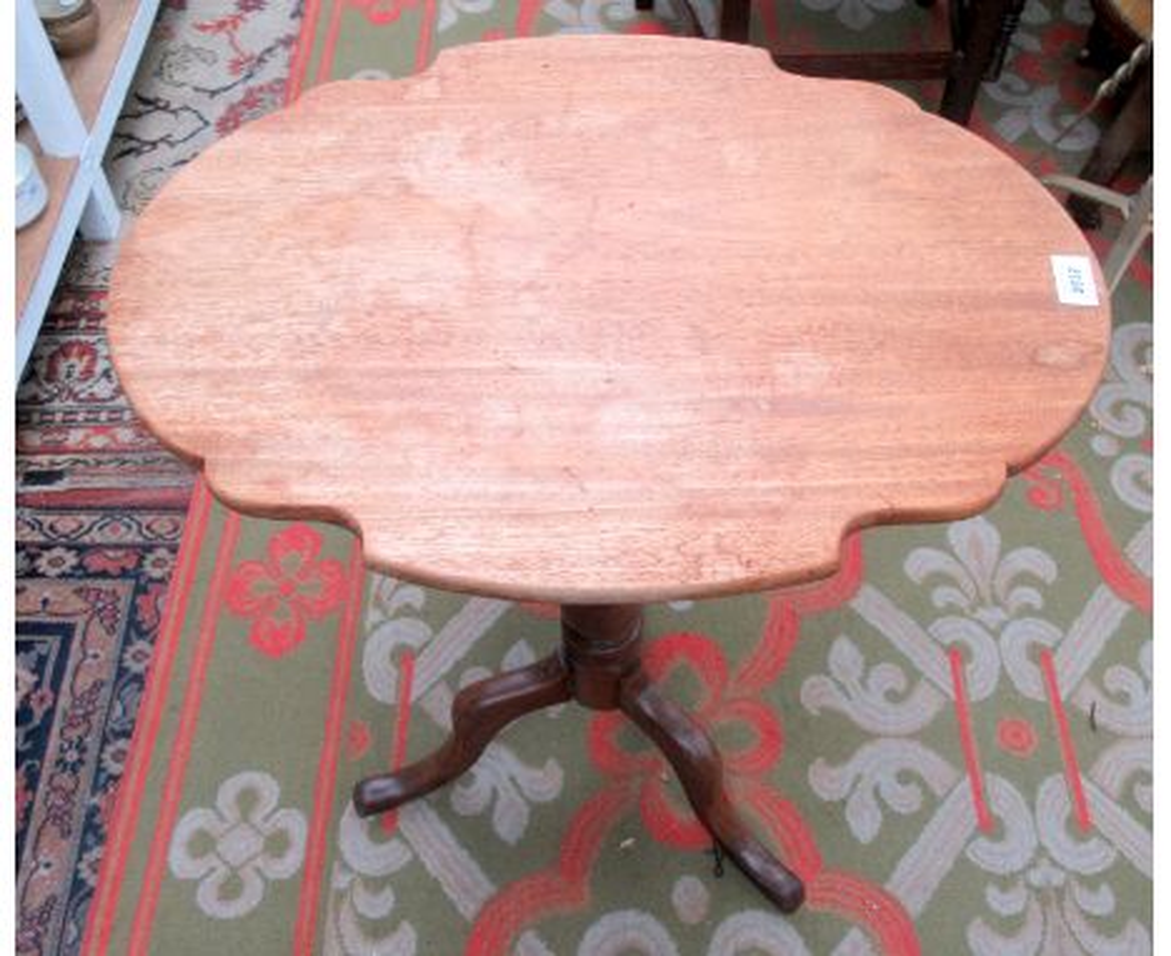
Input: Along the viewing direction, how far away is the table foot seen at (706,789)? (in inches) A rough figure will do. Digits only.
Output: 57
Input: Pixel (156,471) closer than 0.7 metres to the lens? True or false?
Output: False
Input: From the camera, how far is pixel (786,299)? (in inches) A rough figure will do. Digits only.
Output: 47
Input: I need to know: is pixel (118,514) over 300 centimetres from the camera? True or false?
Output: False
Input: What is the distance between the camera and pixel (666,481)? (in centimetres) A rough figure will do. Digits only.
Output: 112
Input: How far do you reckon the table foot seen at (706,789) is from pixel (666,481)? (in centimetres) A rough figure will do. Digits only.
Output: 43
